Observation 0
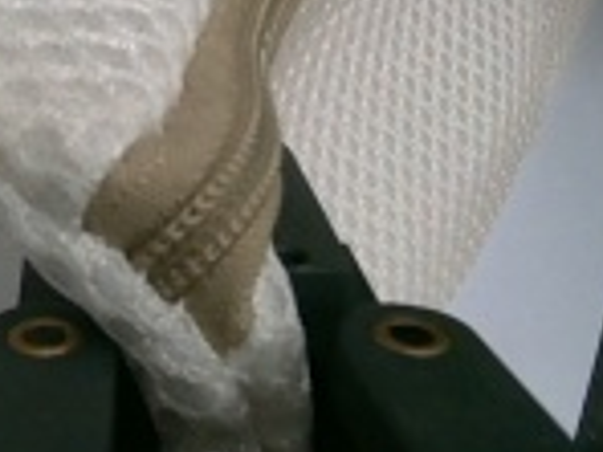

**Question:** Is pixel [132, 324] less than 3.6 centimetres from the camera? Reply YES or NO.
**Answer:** NO

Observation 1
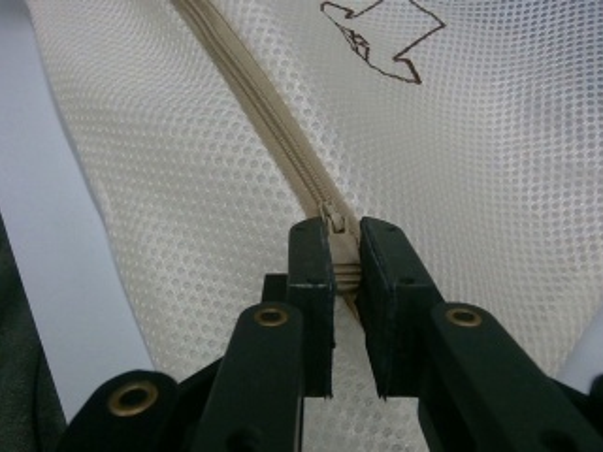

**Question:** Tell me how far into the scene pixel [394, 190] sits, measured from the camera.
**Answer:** Its depth is about 13.5 centimetres.

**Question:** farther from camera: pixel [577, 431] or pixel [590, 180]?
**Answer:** My answer is pixel [590, 180].

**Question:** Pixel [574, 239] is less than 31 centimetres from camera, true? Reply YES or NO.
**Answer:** YES

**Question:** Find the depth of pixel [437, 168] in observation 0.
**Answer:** I'd say 15.0 centimetres.

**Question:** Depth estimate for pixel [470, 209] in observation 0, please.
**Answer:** About 15.9 centimetres.

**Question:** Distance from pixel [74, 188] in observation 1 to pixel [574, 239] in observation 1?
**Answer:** approx 19.8 centimetres

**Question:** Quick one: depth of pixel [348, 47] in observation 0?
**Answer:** Roughly 14.1 centimetres.

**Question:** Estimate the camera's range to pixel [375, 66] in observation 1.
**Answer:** Close to 19.9 centimetres.

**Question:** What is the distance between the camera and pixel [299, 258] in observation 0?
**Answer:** That's 8.4 centimetres.

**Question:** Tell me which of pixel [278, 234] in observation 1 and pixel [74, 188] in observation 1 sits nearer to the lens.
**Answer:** It looks like pixel [278, 234] in observation 1 is nearer.

